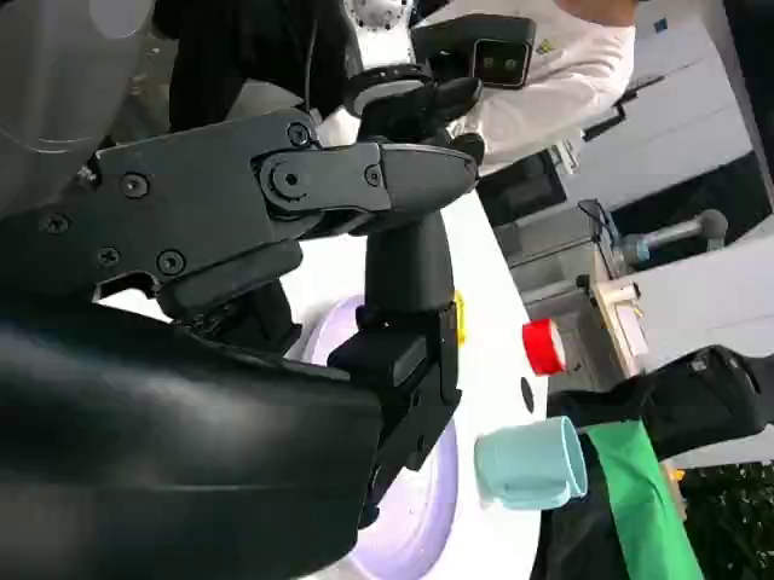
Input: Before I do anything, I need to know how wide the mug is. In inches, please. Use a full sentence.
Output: The real width of the mug is roughly 4.4 inches.
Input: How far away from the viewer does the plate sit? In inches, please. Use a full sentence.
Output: Seen from the camera, the plate lies at a depth of 13.6 inches.
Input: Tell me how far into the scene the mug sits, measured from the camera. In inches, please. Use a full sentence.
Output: Relative to the camera, the mug sits at a depth of 18.2 inches.
